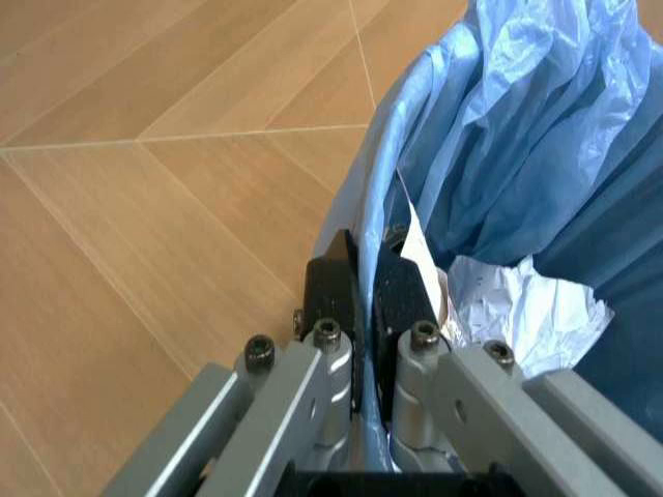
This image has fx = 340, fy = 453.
| the surface at column 169, row 30 vs the white crumpled wad at pixel column 518, row 310 farther | The surface at column 169, row 30. |
| range to the surface at column 438, row 218 | 0.206m. |
| the surface at column 214, row 27 vs the surface at column 616, row 234 farther | The surface at column 214, row 27. |
